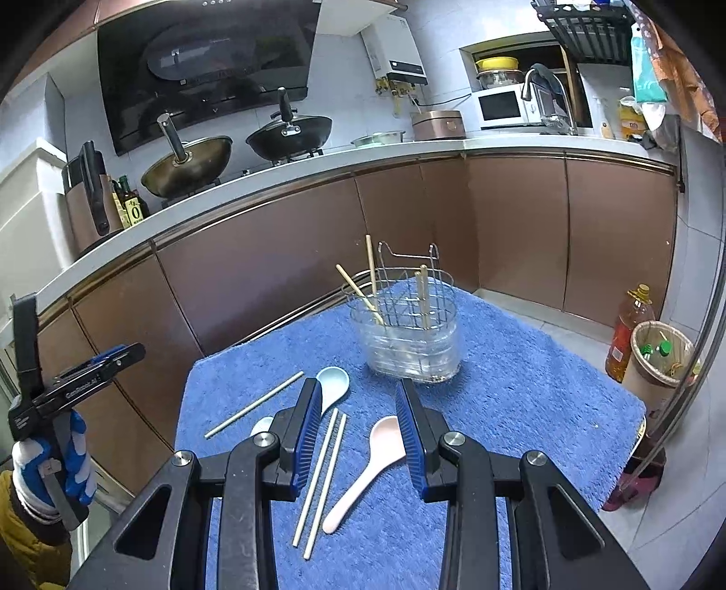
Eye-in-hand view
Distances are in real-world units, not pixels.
The point at (292, 537) to the point at (253, 376), how far?
Answer:
Straight line: 31 cm.
Which sits in front relative to the camera, the point at (292, 537) or the point at (357, 76)?
Answer:
The point at (292, 537) is the nearer one.
In three-dimensional space, how far apart are the point at (476, 92) and the point at (414, 233)?
Answer:
Straight line: 114 cm.
